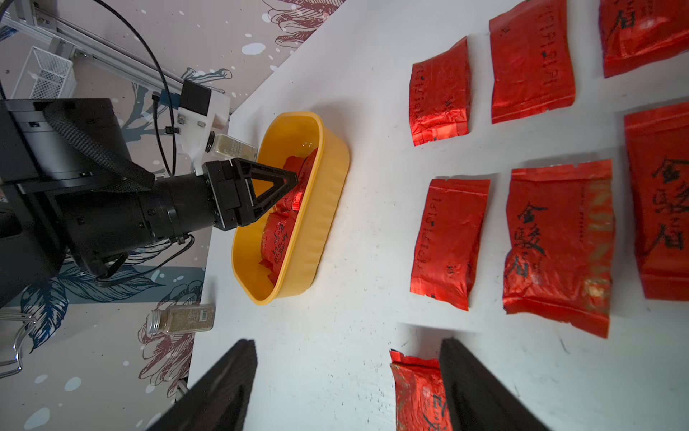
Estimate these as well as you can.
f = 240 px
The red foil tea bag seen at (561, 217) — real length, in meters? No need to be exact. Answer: 0.10 m
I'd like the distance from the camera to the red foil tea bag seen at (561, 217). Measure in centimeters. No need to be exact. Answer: 16 cm
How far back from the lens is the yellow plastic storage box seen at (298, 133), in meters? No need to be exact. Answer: 0.40 m
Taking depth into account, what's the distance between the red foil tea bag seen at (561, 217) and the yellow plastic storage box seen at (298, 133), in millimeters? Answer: 346 mm
